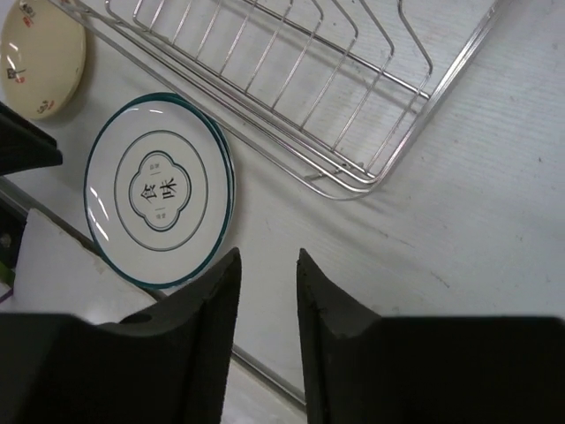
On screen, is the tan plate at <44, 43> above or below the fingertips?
above
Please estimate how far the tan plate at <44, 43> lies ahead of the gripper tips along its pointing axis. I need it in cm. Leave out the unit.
34.1
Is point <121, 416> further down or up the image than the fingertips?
down
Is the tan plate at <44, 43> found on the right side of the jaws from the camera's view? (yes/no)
no
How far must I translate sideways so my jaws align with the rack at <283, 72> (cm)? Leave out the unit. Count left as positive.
-0.6
